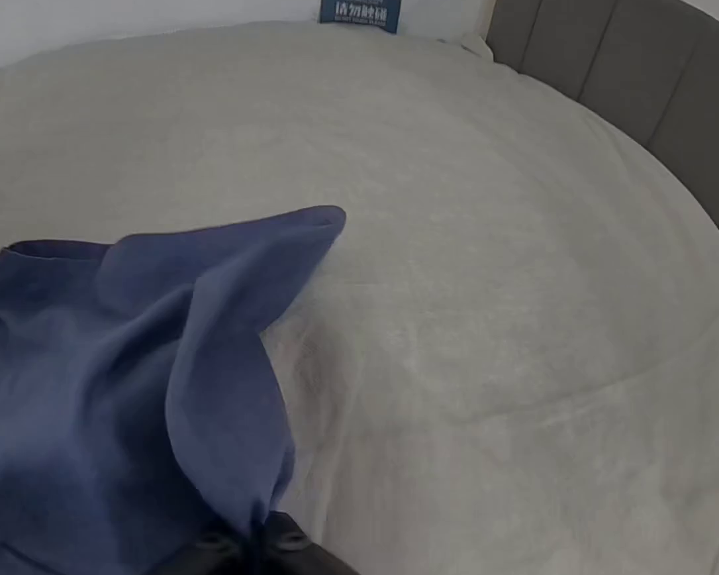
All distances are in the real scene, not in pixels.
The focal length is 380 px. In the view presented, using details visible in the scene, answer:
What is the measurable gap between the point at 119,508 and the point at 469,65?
28.27 inches

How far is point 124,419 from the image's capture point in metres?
0.098

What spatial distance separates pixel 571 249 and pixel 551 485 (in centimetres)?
16.0

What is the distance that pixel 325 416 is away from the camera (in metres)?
0.125

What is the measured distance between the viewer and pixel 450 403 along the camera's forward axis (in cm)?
14.0

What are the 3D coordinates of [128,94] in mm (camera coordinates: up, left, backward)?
(196, 202, -285)

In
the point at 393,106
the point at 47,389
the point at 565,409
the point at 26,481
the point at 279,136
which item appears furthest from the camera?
the point at 393,106

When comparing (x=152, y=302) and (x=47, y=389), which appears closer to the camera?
(x=47, y=389)

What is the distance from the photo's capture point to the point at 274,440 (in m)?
0.109

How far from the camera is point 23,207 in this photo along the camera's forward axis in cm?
16.0

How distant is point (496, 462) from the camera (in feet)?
0.421

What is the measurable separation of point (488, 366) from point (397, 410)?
4.9 cm

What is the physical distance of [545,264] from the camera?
0.701 ft

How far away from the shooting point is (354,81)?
366 mm

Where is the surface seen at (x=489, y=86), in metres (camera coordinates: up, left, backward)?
(0.284, -0.197, -0.482)

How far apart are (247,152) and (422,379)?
0.568 ft

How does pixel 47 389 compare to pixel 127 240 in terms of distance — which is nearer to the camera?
pixel 47 389

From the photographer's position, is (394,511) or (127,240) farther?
(127,240)

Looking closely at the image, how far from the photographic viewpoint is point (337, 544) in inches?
3.85

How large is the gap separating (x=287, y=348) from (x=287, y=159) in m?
0.136

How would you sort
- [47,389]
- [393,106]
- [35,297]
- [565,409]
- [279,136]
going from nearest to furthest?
[47,389]
[35,297]
[565,409]
[279,136]
[393,106]

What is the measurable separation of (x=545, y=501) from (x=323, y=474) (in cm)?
9.0

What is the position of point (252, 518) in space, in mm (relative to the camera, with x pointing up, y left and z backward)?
(-63, 27, -87)
